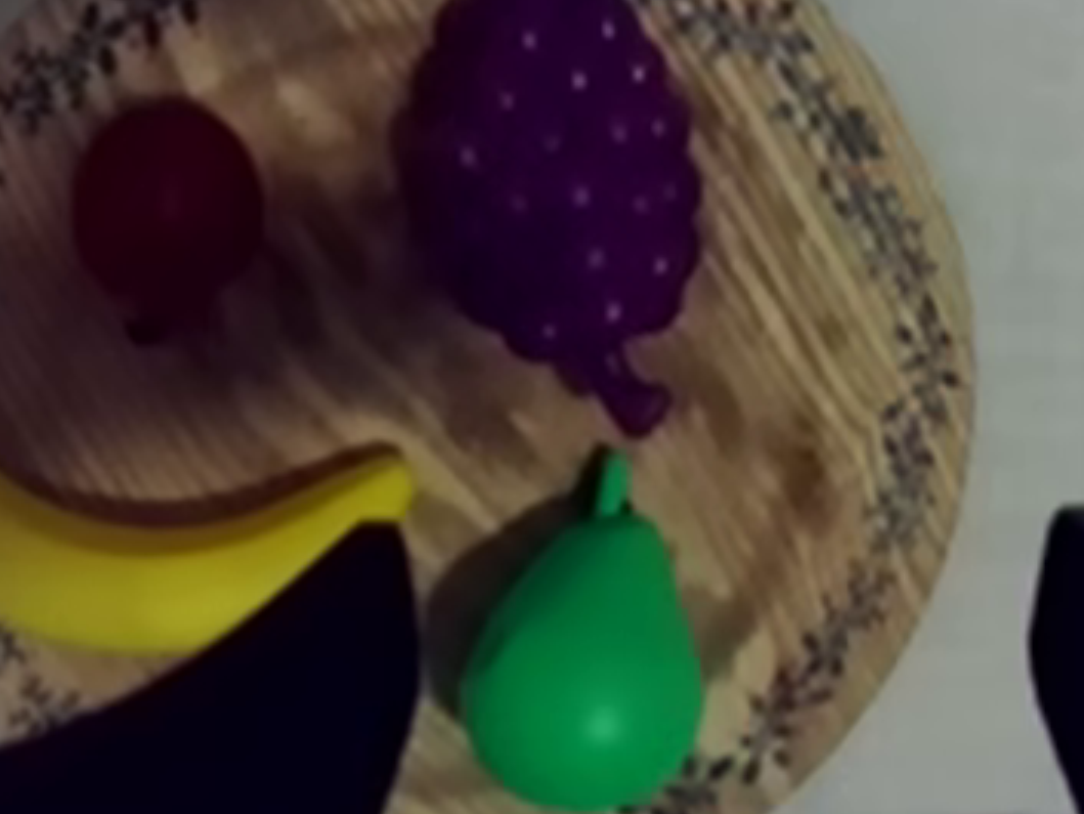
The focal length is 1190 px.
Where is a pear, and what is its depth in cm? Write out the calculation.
Position in the image: (581, 677)
Edges: (513, 585), (697, 723)
Size in pixels = sqrt((697 - 513)^2 + (723 - 585)^2) = 230 px
Real size ≈ 6.1 cm
Depth = focal length * real size / size in pixels = 1190 * 6.1 / 230 = 31.6 cm
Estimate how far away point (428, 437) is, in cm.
32.8
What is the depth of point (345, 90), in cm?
30.8
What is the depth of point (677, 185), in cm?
29.5
